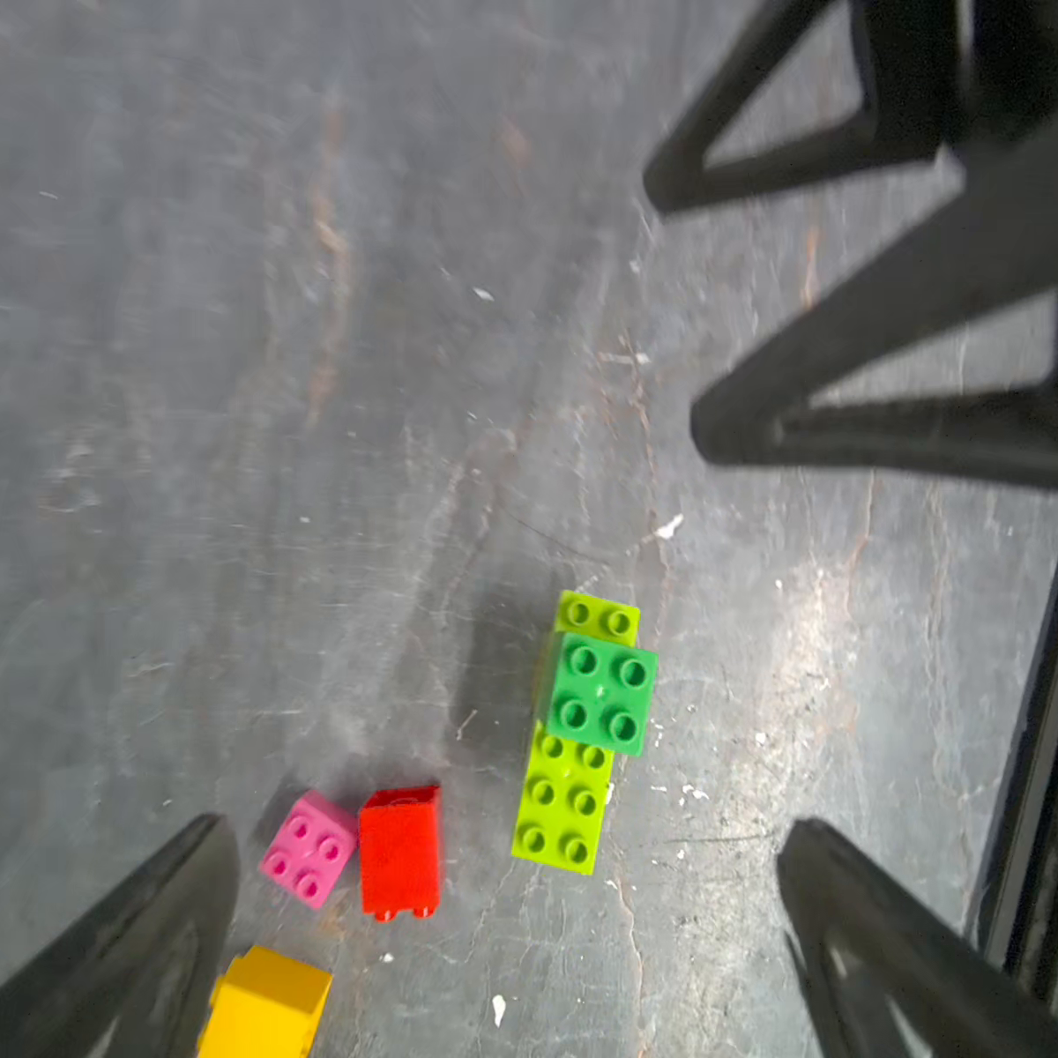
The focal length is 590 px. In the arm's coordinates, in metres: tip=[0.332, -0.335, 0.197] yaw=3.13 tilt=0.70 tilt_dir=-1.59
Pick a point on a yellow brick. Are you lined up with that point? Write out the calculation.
Yellow brick: pixel (267, 1001)
Going straight down, the gripper lands at: (508, 743)
Gap right in the image ≈ -0.097 m
Gap up in the image ≈ -0.090 m
Image right, in the arm's axes = (cos(yaw), sin(yaw)) = (cos(3.13), sin(3.13)) = (-1.000, 0.012)
Image up, in the arm's axes = (-sin(yaw), cos(yaw)) = (-0.012, -1.000)
Move = gap right × image right + gap up × image up = -0.097 × (-1.000, 0.012) + (-0.090) × (-0.012, -1.000) = (0.098, 0.089) m
Target = tip + move = (0.332, -0.335) + (0.098, 0.089) = (0.430, -0.246) m
Distance to move = √(0.098² + 0.089²) = 0.132 m
Lined up (within 0.02 m)? 0.132 ≥ 0.02, so no
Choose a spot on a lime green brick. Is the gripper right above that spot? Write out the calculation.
Lime green brick: pixel (567, 784)
Going straight down, the gripper lands at: (508, 743)
Gap right in the image ≈ 0.022 m
Gap up in the image ≈ -0.009 m
Image right, in the arm's axes = (cos(yaw), sin(yaw)) = (cos(3.13), sin(3.13)) = (-1.000, 0.012)
Image up, in the arm's axes = (-sin(yaw), cos(yaw)) = (-0.012, -1.000)
Move = gap right × image right + gap up × image up = 0.022 × (-1.000, 0.012) + (-0.009) × (-0.012, -1.000) = (-0.022, 0.009) m
Target = tip + move = (0.332, -0.335) + (-0.022, 0.009) = (0.310, -0.326) m
Distance to move = √((-0.022)² + 0.009²) = 0.024 m
Lined up (within 0.02 m)? 0.024 ≥ 0.02, so no
